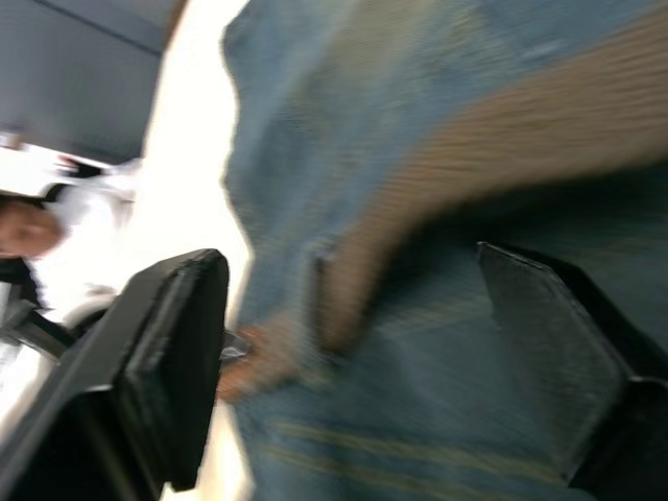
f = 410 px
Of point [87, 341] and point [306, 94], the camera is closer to point [87, 341].
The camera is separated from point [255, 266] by 234mm.
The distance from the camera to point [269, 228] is 231mm.
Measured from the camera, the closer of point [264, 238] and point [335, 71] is point [335, 71].
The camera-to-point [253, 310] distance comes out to 221mm.
